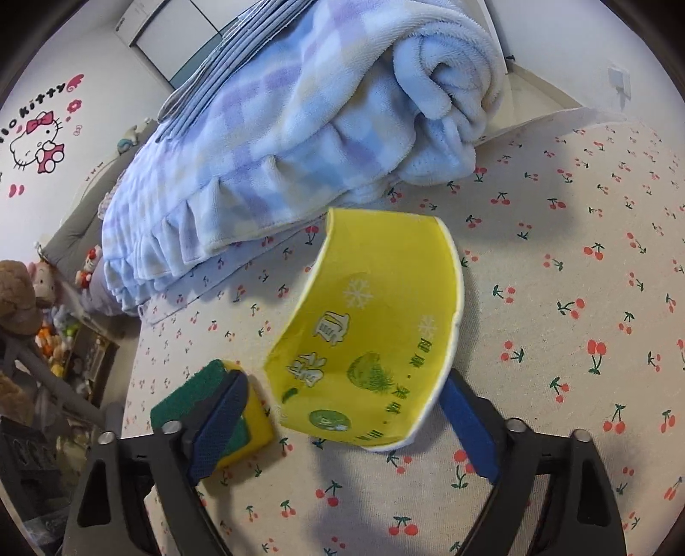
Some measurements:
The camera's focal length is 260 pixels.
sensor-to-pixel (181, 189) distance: 179 mm.
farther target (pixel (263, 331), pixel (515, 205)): Pixel (263, 331).
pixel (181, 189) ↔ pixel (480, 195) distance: 238 mm.
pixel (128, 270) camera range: 323 mm.
